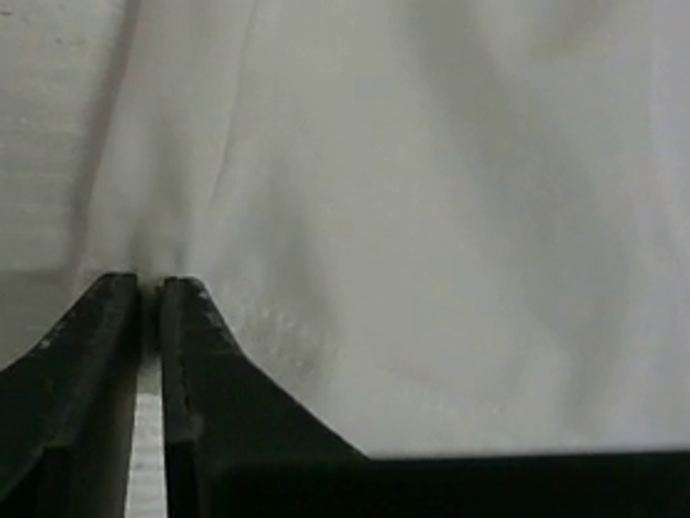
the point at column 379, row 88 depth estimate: 0.167 meters
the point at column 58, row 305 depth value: 0.150 meters
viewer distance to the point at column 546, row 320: 0.195 meters
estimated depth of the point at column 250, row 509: 0.039 meters
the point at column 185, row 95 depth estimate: 0.150 meters
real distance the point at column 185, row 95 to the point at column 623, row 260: 0.094 meters
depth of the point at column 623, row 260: 0.198 meters
